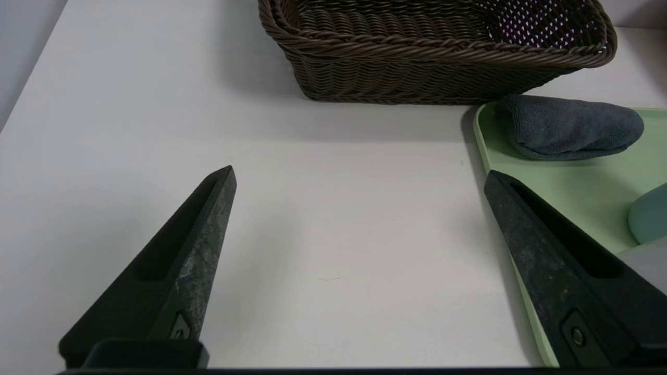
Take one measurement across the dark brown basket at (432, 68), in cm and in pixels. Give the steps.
True span ≈ 27.1 cm
Edges: (283, 52), (615, 52)
Span in the image = 615 - 283 = 332 px
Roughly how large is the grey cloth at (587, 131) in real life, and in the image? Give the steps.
True span ≈ 12.7 cm
Edges: (508, 124), (640, 137)
Span in the image = sqrt((640 - 508)^2 + (137 - 124)^2) = 133 px
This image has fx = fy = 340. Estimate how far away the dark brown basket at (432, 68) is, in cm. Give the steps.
Depth = focal length * true span / span in the image = 340 * 27.1 / 332 = 27.8 cm
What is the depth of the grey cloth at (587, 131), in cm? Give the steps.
Depth = focal length * true span / span in the image = 340 * 12.7 / 133 = 32.5 cm
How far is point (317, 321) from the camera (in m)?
0.241
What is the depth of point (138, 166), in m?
0.285
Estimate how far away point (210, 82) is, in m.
0.339
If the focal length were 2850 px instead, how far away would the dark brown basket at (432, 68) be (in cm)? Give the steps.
Depth = focal length * true span / span in the image = 2850 * 27.1 / 332 = 232.6 cm
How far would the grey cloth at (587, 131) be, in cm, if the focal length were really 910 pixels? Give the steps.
Depth = focal length * true span / span in the image = 910 * 12.7 / 133 = 86.9 cm
